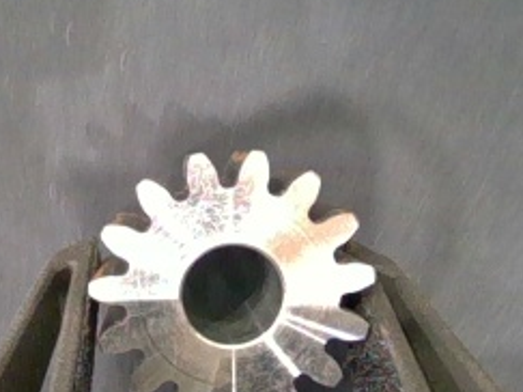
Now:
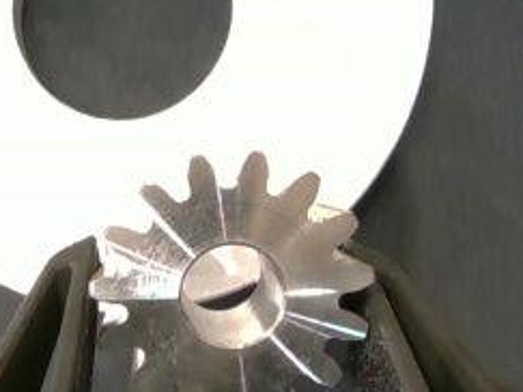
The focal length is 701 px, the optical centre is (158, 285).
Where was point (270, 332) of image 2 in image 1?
moved
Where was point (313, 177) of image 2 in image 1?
moved
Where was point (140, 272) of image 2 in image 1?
moved
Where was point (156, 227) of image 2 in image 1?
moved
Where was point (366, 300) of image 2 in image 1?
on the gripper
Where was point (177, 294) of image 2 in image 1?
moved
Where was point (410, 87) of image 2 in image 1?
out of view
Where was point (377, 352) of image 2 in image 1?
on the gripper
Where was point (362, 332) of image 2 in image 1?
on the gripper
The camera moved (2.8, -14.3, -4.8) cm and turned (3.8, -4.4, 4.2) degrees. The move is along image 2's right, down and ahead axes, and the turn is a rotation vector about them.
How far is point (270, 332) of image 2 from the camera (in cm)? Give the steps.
In image 1: it moved, so can't triangulate
Depth by eye: about 10.2 cm
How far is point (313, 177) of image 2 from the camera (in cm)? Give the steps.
In image 1: it moved, so can't triangulate
Depth by eye: about 10.4 cm
